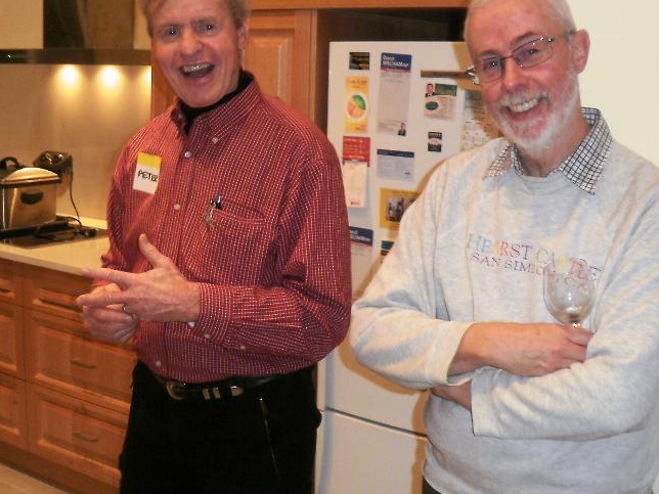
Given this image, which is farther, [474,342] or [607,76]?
[607,76]

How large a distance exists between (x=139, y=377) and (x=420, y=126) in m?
1.04

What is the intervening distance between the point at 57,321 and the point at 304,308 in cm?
196

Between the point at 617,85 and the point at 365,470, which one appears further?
the point at 365,470

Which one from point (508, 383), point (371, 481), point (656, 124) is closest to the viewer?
point (508, 383)

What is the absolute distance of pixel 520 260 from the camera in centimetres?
139

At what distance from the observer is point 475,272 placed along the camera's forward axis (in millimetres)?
1433

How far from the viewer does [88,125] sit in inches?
162

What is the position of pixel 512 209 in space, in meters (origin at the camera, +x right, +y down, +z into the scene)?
(0.28, -0.06, 1.42)

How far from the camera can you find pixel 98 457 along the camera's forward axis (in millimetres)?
3379

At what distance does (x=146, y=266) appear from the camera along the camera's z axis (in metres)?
1.86

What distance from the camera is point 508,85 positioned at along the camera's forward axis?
138cm

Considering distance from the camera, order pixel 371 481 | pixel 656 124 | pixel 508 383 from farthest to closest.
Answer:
pixel 371 481 → pixel 656 124 → pixel 508 383

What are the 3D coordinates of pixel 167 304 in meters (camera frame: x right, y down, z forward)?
(-0.29, 0.10, 1.63)

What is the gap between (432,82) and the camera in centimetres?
244

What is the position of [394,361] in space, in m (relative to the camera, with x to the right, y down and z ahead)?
(0.10, 0.18, 1.44)

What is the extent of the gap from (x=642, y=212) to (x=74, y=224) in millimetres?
3039

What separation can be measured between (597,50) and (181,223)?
0.82m

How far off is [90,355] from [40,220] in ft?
2.72

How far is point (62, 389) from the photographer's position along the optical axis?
11.3 ft

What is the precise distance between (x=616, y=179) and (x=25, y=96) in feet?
11.7

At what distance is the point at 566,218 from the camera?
138 cm
